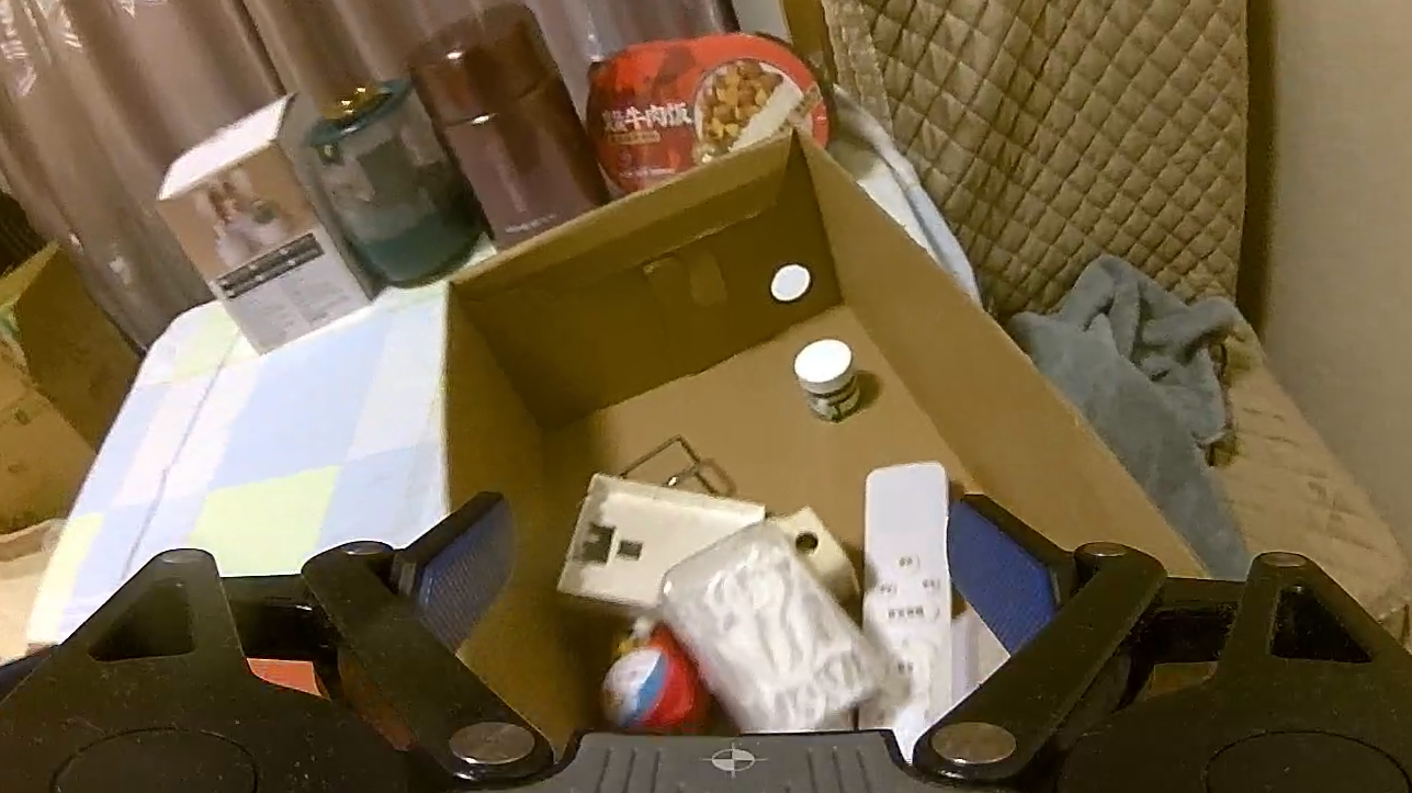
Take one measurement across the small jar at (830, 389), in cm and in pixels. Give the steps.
True span ~ 4.6 cm
Edge pixels: (817, 340), (838, 419)
Span in pixels = sqrt((838 - 817)**2 + (419 - 340)**2) = 82 px
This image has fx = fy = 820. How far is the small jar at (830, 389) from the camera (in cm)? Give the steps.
Depth = focal length * true span / span in pixels = 820 * 4.6 / 82 = 46.0 cm
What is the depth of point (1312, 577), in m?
0.07
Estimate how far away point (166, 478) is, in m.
0.59
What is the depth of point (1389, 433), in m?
0.65
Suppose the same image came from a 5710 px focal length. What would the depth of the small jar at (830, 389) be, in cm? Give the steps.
Depth = focal length * true span / span in pixels = 5710 * 4.6 / 82 = 320.3 cm
